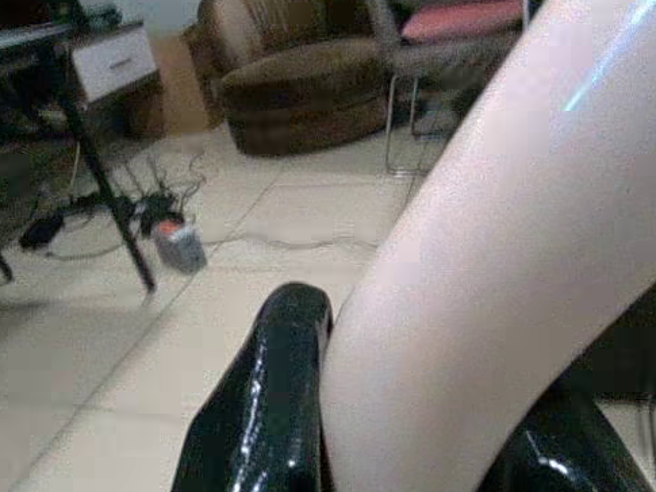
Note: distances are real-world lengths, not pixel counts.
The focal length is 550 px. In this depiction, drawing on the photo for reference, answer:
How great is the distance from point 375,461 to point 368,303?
0.018 metres

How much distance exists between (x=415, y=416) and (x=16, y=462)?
3.534 ft

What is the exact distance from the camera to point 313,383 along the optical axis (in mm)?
60

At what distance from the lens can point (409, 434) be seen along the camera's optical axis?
61 millimetres

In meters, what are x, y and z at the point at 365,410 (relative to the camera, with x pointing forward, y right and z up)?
(0.063, 0.004, -0.019)

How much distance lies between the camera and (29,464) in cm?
92.0

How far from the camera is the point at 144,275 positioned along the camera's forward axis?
1.290 m

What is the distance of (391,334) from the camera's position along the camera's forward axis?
6.0 cm

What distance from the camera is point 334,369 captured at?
6.5 cm

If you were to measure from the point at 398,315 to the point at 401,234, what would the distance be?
1.0 centimetres

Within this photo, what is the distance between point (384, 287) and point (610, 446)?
0.029 metres

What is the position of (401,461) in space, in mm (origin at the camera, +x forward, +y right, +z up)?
(61, 8, -24)

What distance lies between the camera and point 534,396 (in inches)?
2.40

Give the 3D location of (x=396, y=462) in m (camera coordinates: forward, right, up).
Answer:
(0.061, 0.008, -0.024)

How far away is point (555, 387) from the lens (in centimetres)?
6.4

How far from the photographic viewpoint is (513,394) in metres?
0.060
